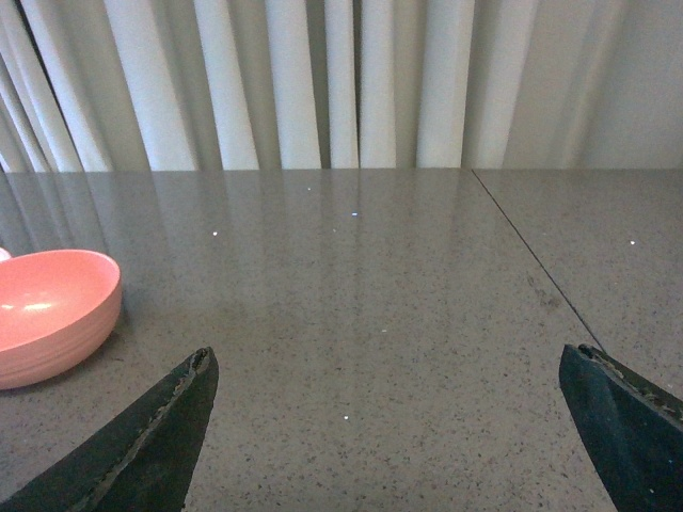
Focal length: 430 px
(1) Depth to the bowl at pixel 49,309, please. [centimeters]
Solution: Maybe 36.8 cm.
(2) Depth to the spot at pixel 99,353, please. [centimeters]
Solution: Maybe 34.0 cm.
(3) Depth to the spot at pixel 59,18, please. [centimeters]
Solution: Maybe 61.2 cm.
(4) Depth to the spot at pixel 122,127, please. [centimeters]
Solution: Maybe 72.8 cm.
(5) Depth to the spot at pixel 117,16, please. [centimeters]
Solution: Maybe 60.8 cm.
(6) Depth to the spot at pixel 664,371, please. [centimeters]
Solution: Maybe 30.7 cm.
